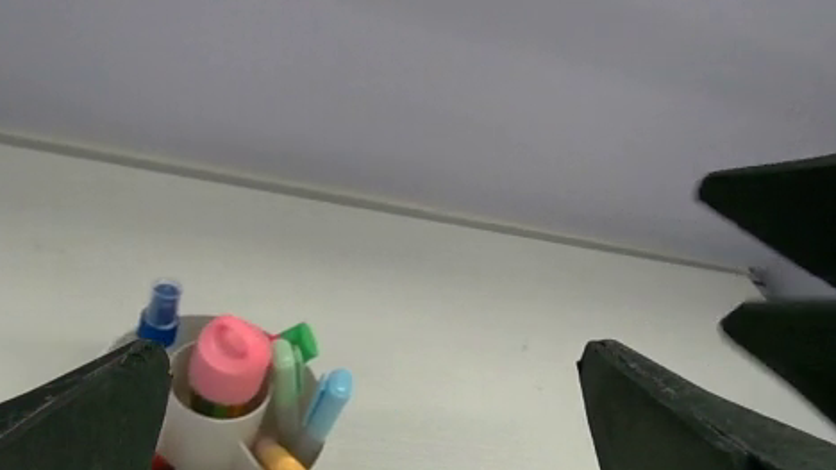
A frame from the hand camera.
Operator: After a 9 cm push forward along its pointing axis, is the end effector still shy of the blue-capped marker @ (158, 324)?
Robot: yes
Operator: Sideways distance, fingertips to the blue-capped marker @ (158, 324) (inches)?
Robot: Estimate: 5.2 in left.
